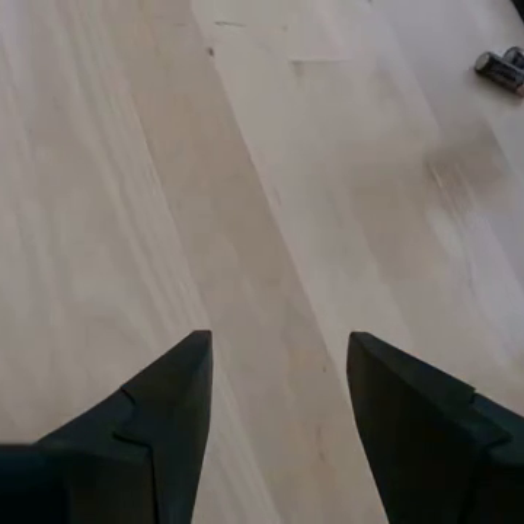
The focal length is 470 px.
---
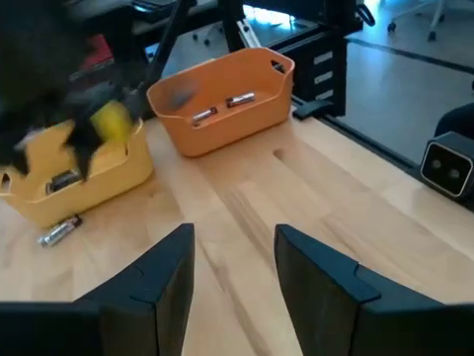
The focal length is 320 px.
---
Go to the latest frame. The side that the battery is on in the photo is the left.
